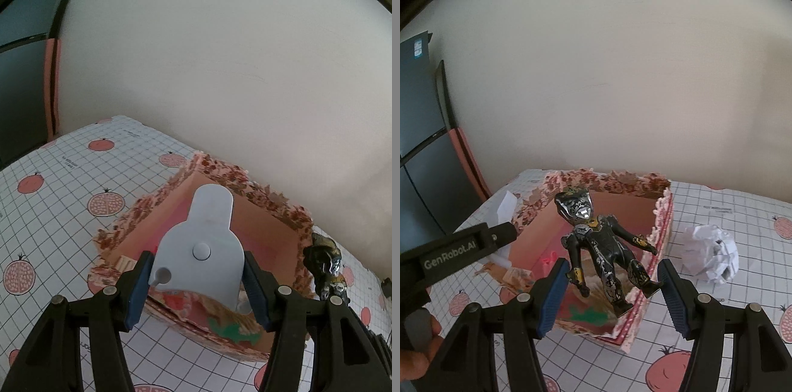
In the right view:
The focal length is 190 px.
please estimate depth for the checked tablecloth at <759, 217>
Answer in centimeters. Answer in a sentence. Answer: The checked tablecloth at <759, 217> is at a depth of 29.1 cm.
Tell me: pixel <662, 238> or pixel <748, 187>, which is nearer the camera? Answer in a sentence. Answer: Looking at pixel <662, 238> and pixel <748, 187>, the camera sits closer to pixel <662, 238>.
Say how far the checked tablecloth at <759, 217> is from pixel <601, 212>. Answer in centimeters. Answer in a sentence. Answer: The distance of the checked tablecloth at <759, 217> from pixel <601, 212> is about 35.7 cm.
Answer this for the image: pixel <669, 124> closer to the camera than pixel <642, 220>? (yes/no) Answer: no
Report the depth value at pixel <464, 189>. Answer in centimeters. Answer in a sentence. Answer: Pixel <464, 189> has a depth from the camera of 129.0 cm.
Of pixel <642, 151> and pixel <601, 212>, which one is farther from the camera? Answer in a sentence. Answer: Between pixel <642, 151> and pixel <601, 212>, the one that lies farther from the camera is pixel <642, 151>.
